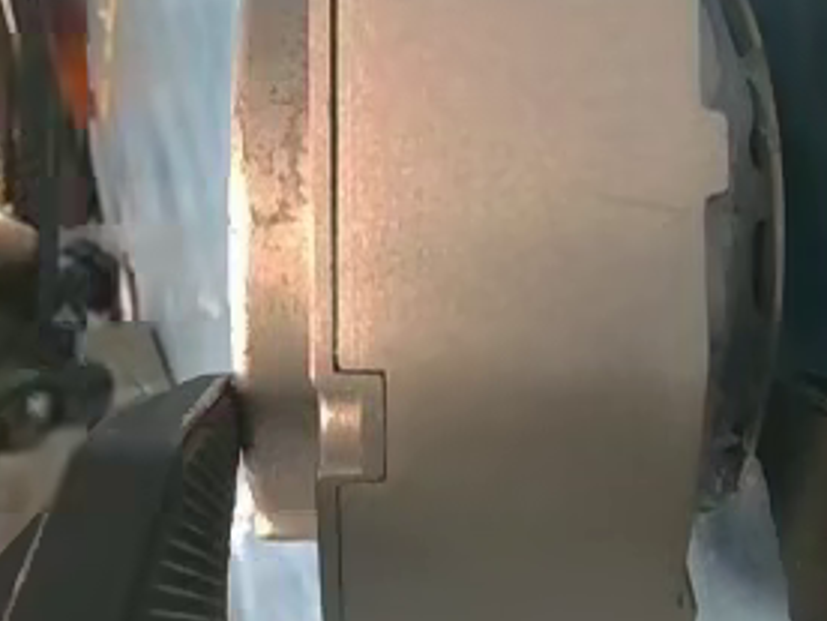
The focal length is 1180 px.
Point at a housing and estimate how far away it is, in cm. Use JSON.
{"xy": [510, 154], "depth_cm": 8.3}
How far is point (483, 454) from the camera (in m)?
0.086
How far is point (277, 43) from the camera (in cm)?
9.5
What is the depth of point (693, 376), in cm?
8.4
